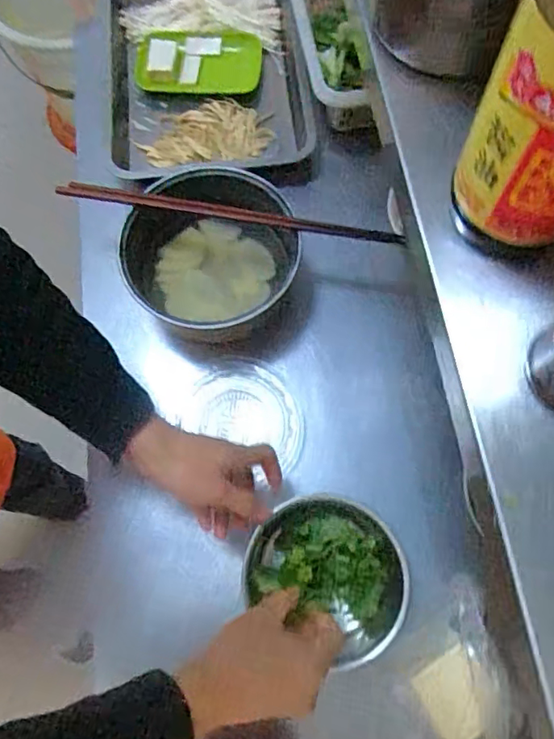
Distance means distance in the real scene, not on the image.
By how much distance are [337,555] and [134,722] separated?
0.256 metres

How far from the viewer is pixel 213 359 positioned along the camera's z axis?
0.699m

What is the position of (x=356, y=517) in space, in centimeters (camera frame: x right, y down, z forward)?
(8.4, 15.5, 59.2)

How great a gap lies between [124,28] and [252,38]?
0.654 ft

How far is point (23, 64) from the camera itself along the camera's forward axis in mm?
975

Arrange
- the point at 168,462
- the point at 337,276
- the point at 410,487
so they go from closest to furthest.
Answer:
the point at 168,462, the point at 410,487, the point at 337,276

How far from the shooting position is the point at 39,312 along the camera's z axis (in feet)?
1.461

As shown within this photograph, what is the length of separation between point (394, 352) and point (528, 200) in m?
0.428

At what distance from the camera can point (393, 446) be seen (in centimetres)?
66.4

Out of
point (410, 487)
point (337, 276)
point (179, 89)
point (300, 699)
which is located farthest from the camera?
point (179, 89)

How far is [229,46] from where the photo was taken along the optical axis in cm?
81.0

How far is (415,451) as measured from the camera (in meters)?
0.653

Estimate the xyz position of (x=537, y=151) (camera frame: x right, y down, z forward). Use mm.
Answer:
(105, -88, 220)

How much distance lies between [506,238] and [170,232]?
1.613 feet

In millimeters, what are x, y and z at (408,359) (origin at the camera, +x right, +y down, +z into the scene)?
(157, -13, 665)

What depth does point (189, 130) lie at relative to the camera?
2.544 ft

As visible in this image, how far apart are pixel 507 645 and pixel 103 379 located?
460 millimetres

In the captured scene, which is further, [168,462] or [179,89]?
[179,89]

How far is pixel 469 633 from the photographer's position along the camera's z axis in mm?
510

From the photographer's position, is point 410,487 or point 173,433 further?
point 410,487

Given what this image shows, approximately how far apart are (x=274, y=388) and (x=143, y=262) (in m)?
0.237

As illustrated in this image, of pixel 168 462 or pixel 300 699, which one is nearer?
pixel 300 699

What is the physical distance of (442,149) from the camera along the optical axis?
41.5cm
